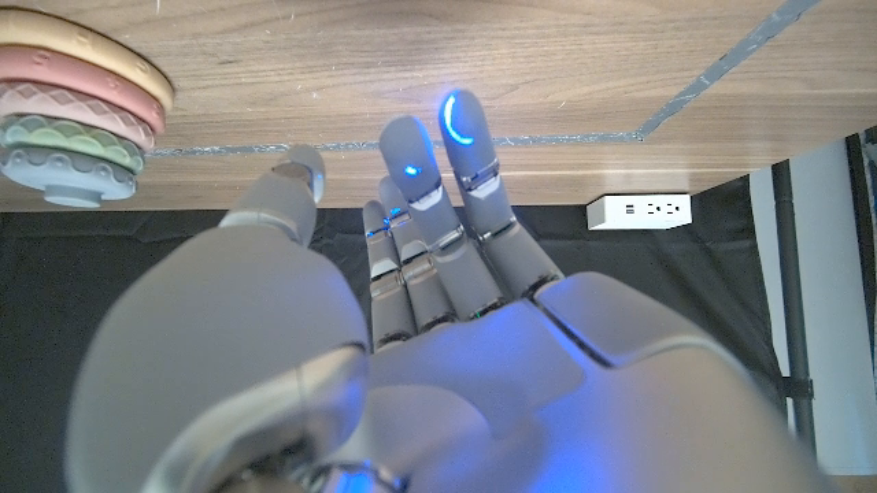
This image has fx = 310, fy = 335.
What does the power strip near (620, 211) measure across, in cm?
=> I'd estimate 6.0 centimetres.
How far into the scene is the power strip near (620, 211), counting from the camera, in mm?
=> Looks like 505 millimetres.
